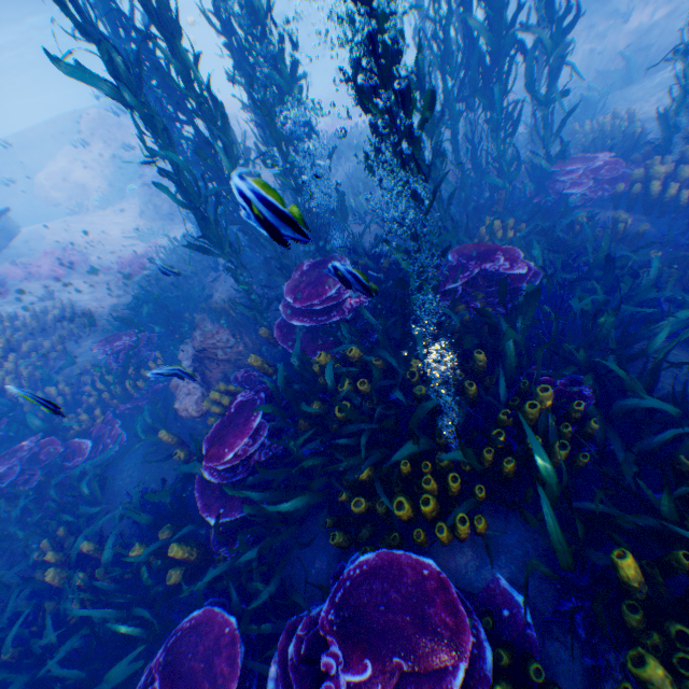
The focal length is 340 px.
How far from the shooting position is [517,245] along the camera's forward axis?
6059 mm

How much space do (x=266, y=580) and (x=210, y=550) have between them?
91 centimetres

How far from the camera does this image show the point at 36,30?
29.1 metres

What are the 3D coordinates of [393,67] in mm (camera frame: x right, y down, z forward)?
(382, -2164, 2689)

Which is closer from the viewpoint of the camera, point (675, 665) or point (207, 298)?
point (675, 665)

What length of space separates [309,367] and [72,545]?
445cm

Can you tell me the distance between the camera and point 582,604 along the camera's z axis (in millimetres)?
2529

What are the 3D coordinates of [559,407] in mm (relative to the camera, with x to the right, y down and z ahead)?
(2165, 635, 3473)

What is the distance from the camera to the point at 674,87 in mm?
9164

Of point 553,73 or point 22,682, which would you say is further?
point 553,73

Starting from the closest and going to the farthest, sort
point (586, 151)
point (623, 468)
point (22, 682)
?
point (623, 468)
point (22, 682)
point (586, 151)

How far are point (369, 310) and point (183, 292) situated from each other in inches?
262

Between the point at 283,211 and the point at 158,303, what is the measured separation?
32.6 feet

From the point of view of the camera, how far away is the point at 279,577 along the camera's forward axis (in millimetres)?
3562

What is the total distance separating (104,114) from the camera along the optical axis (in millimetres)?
22125

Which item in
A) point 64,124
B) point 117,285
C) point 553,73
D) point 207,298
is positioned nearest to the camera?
point 553,73

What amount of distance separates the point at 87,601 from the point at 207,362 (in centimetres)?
383

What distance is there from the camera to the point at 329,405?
4344mm

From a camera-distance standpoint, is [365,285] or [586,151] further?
[586,151]

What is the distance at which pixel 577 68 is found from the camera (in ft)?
44.4

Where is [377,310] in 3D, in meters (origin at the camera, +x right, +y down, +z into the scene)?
(0.47, -0.48, 4.89)

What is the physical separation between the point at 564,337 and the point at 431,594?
131 inches

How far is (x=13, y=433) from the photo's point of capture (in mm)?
6613
